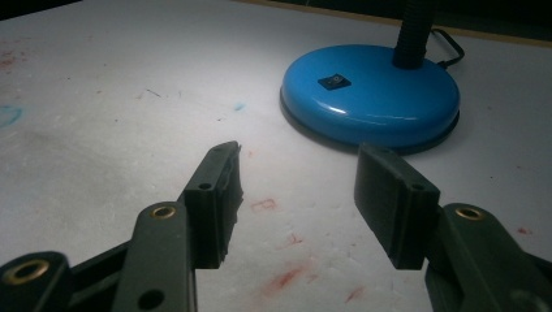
| sensor-to-surface at (331,274) distance | 13 cm |
| distance from camera to the surface at (98,95) | 26 cm |
| the small black switch located at (333,82) camera range | 21 cm |
| measured distance the small black switch located at (333,82) to the surface at (112,267) | 19 cm |
